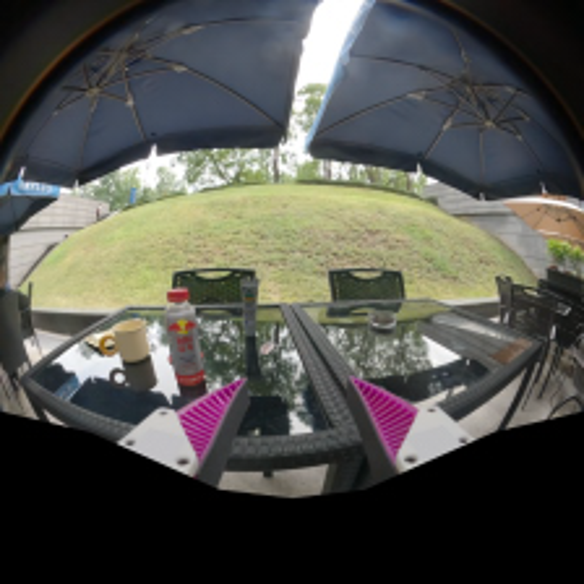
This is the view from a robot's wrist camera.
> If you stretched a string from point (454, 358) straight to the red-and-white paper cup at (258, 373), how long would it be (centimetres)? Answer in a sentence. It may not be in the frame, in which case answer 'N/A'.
N/A
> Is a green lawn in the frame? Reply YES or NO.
YES
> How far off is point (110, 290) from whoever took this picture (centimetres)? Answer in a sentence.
I'd say 301.8 centimeters.
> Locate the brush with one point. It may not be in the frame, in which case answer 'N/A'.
N/A
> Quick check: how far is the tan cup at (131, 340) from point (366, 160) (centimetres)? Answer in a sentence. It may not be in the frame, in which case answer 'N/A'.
That's roughly 229.8 centimeters.
